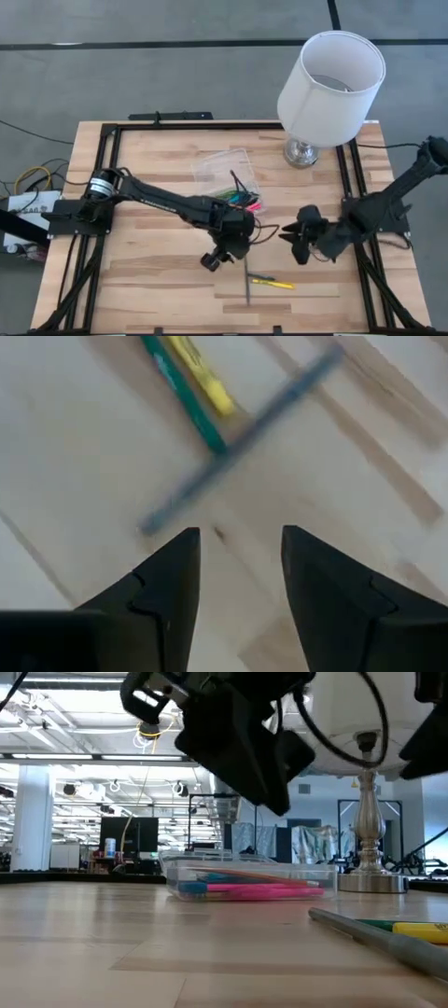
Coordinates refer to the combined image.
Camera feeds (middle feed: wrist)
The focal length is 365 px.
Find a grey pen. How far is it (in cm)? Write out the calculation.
Position in the image: (240, 438)
Edges: (144, 533), (339, 347)
Span in the image = √((339 − 144)² + (533 − 347)²) = 269 px
True span ≈ 15.6 cm
Distance = focal length × true span / span in the image = 365 × 15.6 / 269 = 21.2 cm
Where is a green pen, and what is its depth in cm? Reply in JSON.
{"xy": [180, 387], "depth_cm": 19.8}
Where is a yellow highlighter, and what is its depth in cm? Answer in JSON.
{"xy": [174, 337], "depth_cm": 20.0}
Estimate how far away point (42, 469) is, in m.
0.188
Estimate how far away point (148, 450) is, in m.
0.194
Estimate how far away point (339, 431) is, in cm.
20.3
